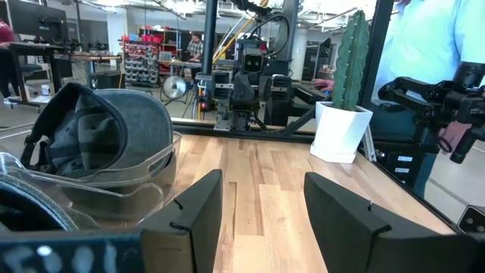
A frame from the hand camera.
(1) Along the approach axis only, how far from the fingertips to the dark hat near (98, 140) in centimeters? Use a full sentence.
Solution: Measured along the approach axis, the fingertips are short of the dark hat near (98, 140) by 22.5 centimetres.
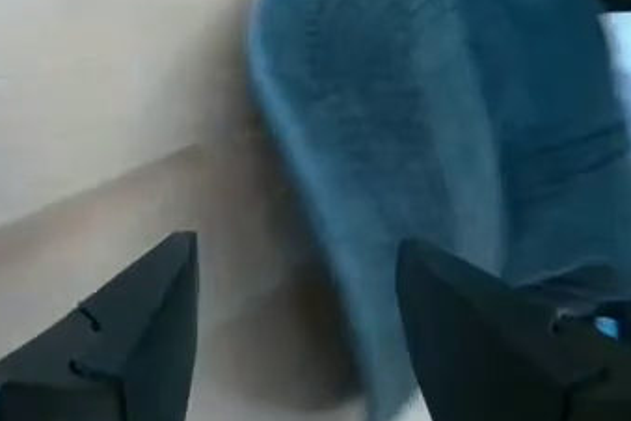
(2) Along the approach axis only, how far from the fingertips to the cap near (451, 135) in centimeters? Use a full sentence.
Solution: Measured along the approach axis, the fingertips are short of the cap near (451, 135) by 7.9 centimetres.
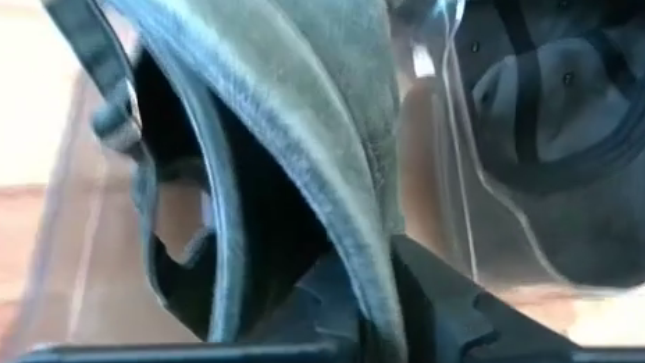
(3) Along the approach axis only, how far from the fingertips to the dark hat near (590, 128) in centimeters? Use a full sentence.
Solution: Measured along the approach axis, the fingertips are short of the dark hat near (590, 128) by 18.1 centimetres.
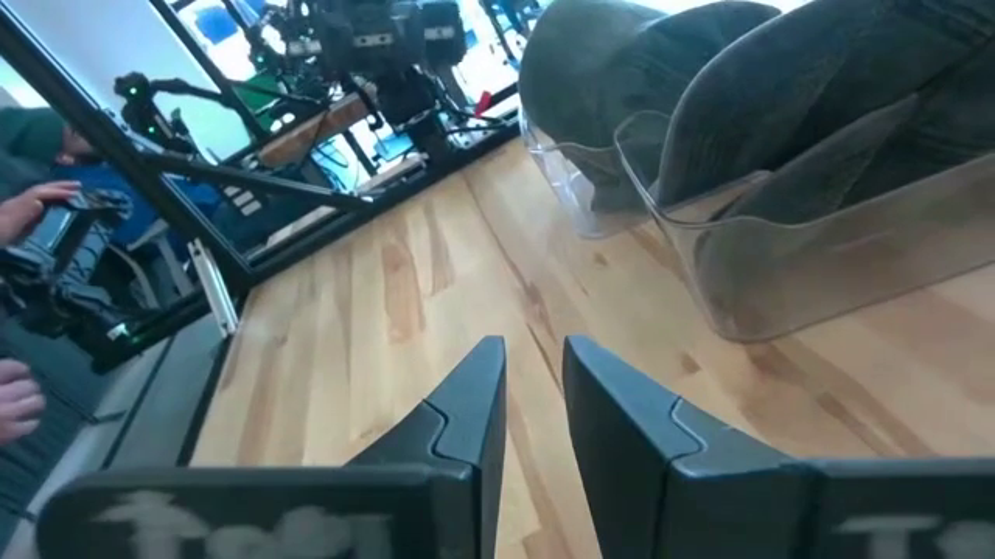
(4) Along the approach axis only, how far from the fingertips to the grey-green hat near (809, 107) in centimeters? Use a full sentence.
Solution: Measured along the approach axis, the fingertips are short of the grey-green hat near (809, 107) by 16.9 centimetres.
